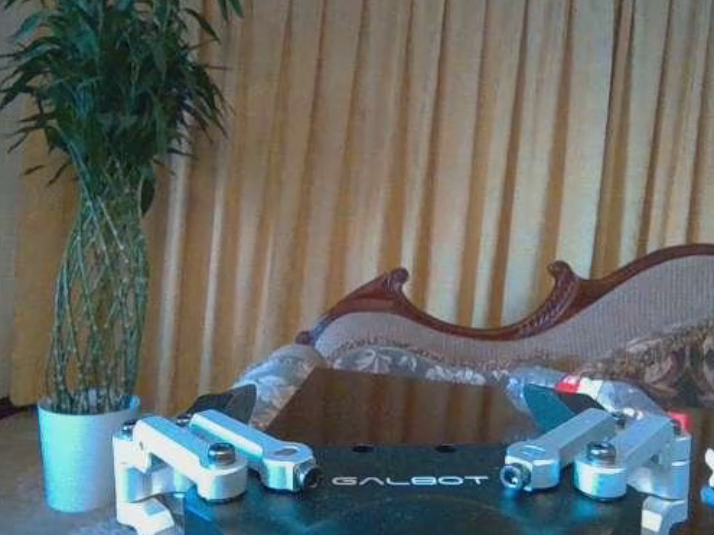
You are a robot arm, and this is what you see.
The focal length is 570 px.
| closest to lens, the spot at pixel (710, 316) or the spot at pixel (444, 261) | The spot at pixel (710, 316) |
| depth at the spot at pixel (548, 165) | 245 centimetres |
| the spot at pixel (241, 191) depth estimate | 259 centimetres |
